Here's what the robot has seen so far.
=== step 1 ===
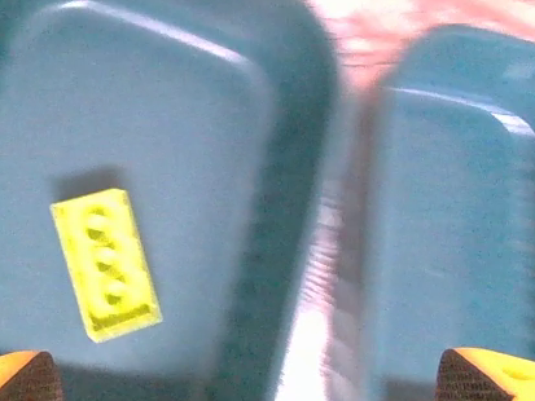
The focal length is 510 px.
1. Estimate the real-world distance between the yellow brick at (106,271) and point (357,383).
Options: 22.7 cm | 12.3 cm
12.3 cm
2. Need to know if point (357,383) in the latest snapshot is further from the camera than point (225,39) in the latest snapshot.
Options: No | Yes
No
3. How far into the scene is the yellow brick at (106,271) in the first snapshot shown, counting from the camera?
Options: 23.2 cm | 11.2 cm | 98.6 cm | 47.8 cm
23.2 cm
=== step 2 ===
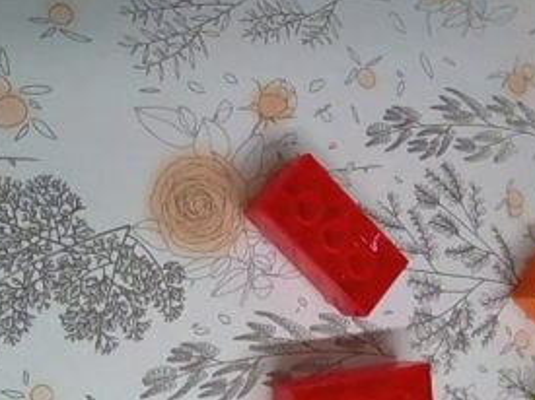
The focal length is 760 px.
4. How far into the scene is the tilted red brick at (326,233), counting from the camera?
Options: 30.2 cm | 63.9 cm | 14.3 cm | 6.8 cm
30.2 cm
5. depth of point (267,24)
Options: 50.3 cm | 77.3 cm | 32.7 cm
32.7 cm
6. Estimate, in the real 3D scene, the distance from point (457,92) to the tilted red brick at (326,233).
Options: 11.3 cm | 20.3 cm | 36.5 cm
11.3 cm
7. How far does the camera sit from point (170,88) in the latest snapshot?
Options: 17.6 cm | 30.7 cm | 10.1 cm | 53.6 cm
30.7 cm
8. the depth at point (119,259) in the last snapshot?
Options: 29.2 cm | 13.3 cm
29.2 cm
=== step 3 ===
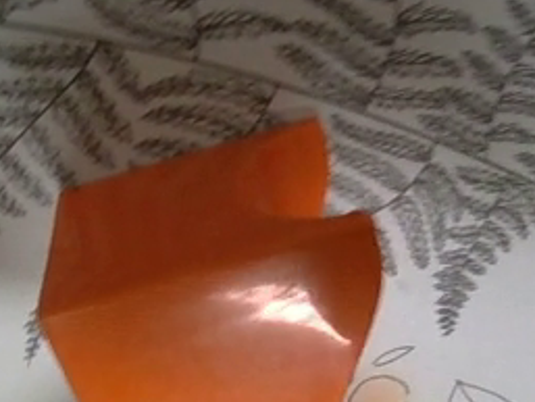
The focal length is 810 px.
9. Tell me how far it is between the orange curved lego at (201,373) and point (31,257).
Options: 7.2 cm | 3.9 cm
3.9 cm
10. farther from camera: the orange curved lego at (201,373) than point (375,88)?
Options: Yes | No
No
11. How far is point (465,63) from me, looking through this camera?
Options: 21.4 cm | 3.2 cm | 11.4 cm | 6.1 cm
11.4 cm
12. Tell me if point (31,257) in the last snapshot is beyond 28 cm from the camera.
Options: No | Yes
No
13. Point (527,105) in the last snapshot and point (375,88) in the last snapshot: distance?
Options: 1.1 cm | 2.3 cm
2.3 cm
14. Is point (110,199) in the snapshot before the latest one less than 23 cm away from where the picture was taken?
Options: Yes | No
No
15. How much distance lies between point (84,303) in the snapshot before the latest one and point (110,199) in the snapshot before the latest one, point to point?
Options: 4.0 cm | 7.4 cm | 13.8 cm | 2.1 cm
4.0 cm
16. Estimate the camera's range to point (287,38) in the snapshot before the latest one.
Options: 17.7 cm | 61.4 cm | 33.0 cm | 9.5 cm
33.0 cm
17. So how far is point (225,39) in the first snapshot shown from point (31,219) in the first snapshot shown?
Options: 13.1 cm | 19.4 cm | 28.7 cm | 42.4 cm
13.1 cm
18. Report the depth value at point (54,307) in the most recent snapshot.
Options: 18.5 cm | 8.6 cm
8.6 cm
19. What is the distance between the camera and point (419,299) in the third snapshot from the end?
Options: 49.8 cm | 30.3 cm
30.3 cm
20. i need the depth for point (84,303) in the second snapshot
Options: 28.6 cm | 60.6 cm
28.6 cm
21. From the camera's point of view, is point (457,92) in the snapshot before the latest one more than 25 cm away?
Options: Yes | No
Yes
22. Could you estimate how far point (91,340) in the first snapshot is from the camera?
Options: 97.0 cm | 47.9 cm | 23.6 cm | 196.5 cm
23.6 cm
